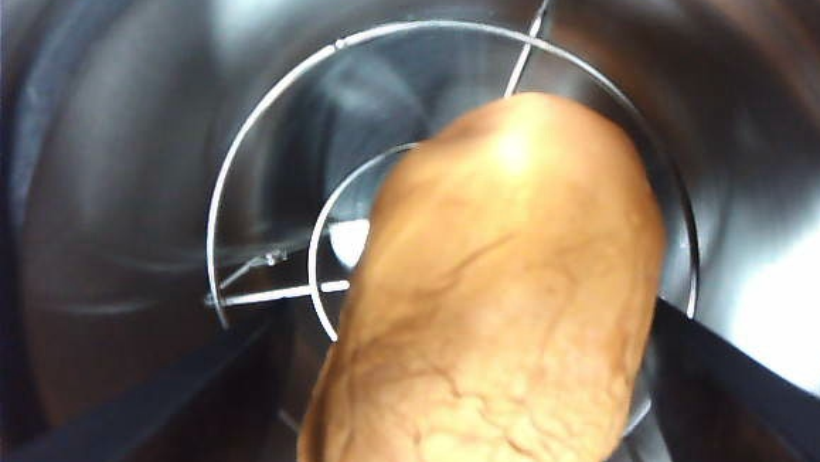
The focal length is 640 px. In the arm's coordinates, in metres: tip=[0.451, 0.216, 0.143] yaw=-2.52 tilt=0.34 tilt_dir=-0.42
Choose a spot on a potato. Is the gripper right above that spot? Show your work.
Potato: at (479, 370)
Going straight down, the gripper lands at: (469, 315)
Gap right in the picture ≈ 0.007 m
Gap up in the picture ≈ 0.003 m
Picture right, in the arm's axes = (cos(yaw), sin(yaw)) = (cos(-2.52), sin(-2.52)) = (-0.813, -0.582)
Picture up, in the arm's axes = (-sin(yaw), cos(yaw)) = (0.582, -0.813)
Move = gap right × picture right + gap up × picture up = 0.007 × (-0.813, -0.582) + 0.003 × (0.582, -0.813) = (-0.004, -0.007) m
New position = tip + move = (0.451, 0.216) + (-0.004, -0.007) = (0.447, 0.209) m
Length of the move = √((-0.004)² + (-0.007)²) = 0.008 m
Lined up (within 0.02 m)? 0.008 < 0.02, so yes
